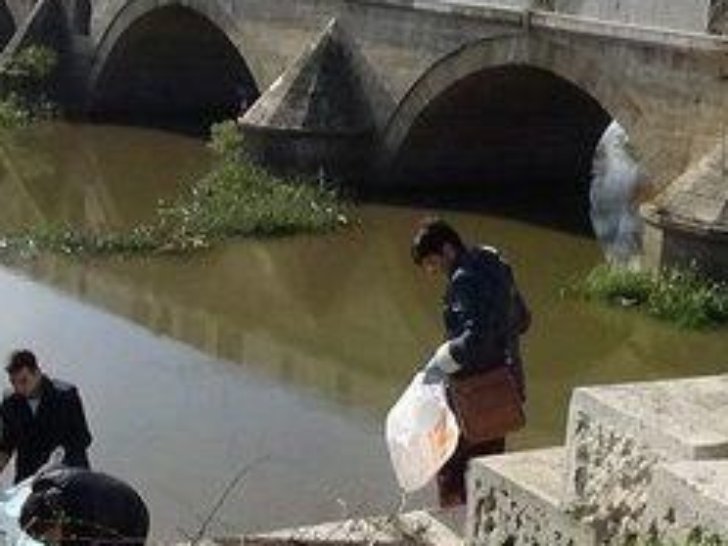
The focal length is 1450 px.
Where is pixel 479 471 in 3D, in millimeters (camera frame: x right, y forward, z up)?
(457, 5874, -791)

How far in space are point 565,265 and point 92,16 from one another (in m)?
12.0

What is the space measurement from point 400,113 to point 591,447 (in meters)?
12.4

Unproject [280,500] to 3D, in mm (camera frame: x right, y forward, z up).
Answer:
(-487, 8367, -1311)

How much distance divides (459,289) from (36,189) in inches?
524

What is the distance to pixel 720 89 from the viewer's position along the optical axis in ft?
44.9

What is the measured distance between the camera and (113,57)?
2380cm

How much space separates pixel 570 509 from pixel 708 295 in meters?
7.34

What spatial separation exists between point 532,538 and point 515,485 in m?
0.21

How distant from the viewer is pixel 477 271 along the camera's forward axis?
5.88 m

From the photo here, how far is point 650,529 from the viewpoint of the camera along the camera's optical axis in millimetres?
5074

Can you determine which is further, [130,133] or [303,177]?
[130,133]

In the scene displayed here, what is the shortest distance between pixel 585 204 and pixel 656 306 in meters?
6.58

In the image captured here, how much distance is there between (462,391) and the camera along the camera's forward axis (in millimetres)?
5961

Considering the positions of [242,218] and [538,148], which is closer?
[242,218]

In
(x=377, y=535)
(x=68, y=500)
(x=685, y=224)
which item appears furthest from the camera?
(x=685, y=224)

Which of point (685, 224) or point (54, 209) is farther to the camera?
point (54, 209)

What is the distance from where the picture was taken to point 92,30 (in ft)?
78.8

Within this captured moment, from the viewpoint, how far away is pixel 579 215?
18.2 meters

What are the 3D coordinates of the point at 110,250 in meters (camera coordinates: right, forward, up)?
(-2.56, 14.39, 0.22)

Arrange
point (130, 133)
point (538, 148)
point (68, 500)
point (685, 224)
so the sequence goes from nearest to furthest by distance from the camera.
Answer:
1. point (68, 500)
2. point (685, 224)
3. point (538, 148)
4. point (130, 133)

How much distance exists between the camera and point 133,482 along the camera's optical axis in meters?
8.37

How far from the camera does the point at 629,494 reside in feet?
17.4
